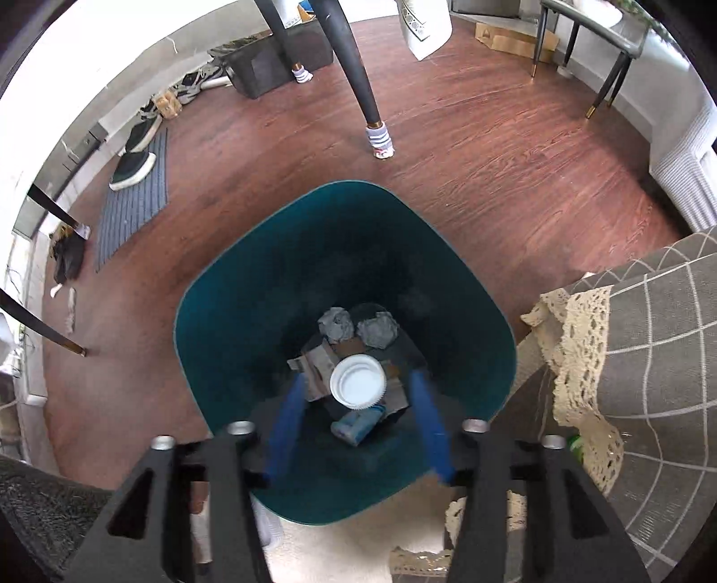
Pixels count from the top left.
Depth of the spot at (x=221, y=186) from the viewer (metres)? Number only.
0.611
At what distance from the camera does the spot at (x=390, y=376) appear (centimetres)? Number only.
42.4
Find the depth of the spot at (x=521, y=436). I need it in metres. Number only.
0.281
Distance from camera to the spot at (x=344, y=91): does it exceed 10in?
Yep.
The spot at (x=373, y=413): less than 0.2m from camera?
Nope.
